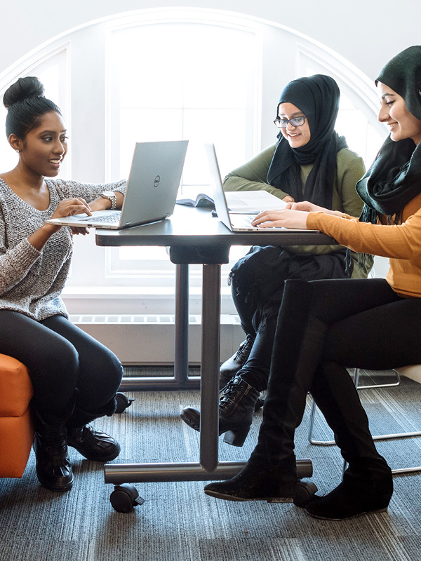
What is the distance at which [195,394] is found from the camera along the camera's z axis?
2.60 metres

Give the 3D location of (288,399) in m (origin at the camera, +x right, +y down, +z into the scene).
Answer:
(0.20, 0.31, 1.61)

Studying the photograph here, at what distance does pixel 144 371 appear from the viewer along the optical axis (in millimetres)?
2830

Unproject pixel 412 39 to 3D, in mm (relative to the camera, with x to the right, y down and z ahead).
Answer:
(897, -1072, 2768)

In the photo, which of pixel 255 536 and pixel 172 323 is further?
pixel 172 323

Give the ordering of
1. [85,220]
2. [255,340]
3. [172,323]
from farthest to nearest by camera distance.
[172,323] → [255,340] → [85,220]

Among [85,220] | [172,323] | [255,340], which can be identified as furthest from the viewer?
[172,323]

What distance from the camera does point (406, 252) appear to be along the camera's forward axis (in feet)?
5.12

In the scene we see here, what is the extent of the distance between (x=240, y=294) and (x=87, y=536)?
3.11 ft

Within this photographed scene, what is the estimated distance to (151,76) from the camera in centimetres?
297

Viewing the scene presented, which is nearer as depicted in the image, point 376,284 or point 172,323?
point 376,284

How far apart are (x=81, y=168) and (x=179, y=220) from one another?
128 cm

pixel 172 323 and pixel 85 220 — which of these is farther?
pixel 172 323

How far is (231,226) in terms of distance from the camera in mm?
1537

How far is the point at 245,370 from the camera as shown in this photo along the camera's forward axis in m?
1.97

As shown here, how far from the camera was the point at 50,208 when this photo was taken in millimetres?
1960

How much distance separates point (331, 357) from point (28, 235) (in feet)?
3.12

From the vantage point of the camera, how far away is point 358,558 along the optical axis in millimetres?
1522

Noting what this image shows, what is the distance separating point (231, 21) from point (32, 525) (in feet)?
7.54

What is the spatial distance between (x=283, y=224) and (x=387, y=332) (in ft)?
1.27

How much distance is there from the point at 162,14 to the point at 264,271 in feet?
4.72

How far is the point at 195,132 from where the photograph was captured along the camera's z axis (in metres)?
3.02

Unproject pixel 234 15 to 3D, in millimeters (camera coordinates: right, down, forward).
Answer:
(106, -1195, 2809)
